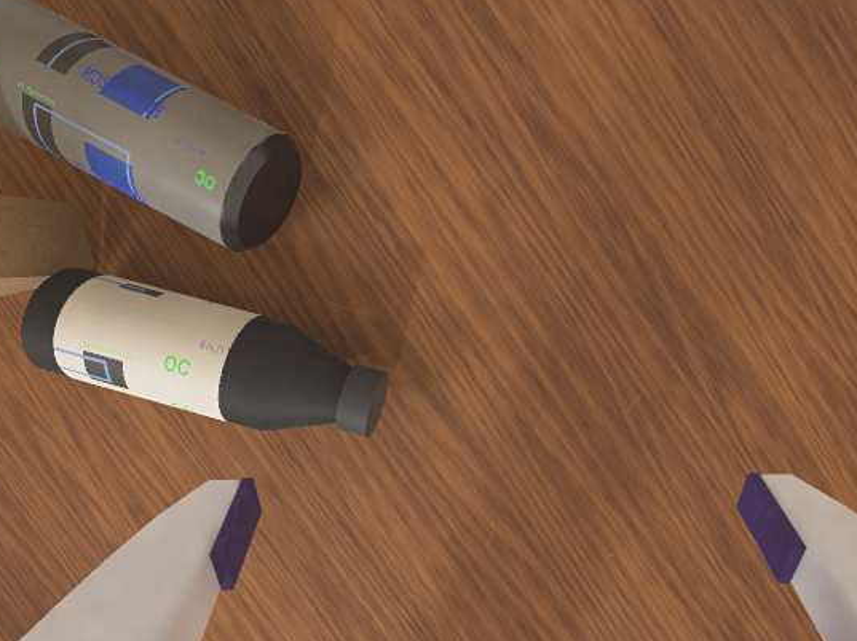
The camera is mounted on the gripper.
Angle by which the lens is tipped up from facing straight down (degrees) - 12 degrees
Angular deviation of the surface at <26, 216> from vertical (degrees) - 0 degrees
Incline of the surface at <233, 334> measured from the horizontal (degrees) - 49 degrees
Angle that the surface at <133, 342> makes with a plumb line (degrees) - 76 degrees
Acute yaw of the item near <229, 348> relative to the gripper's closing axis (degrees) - 14 degrees
